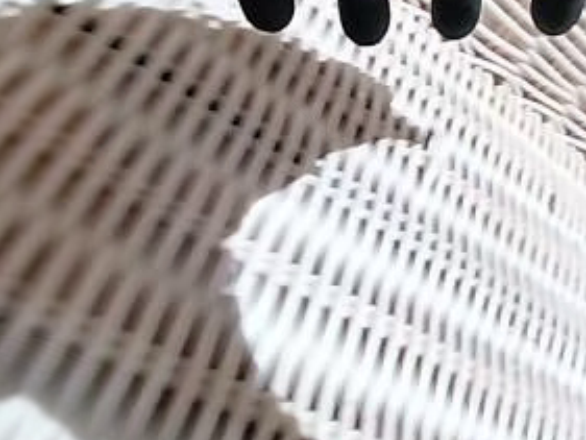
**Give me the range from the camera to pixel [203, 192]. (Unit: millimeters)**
It's about 133 mm away.

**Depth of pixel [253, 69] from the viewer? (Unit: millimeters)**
The camera is 154 mm from pixel [253, 69].

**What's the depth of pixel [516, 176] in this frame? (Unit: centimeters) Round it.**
20 cm.

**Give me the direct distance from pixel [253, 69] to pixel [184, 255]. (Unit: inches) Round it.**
~2 in

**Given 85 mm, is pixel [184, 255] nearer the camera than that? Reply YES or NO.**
NO

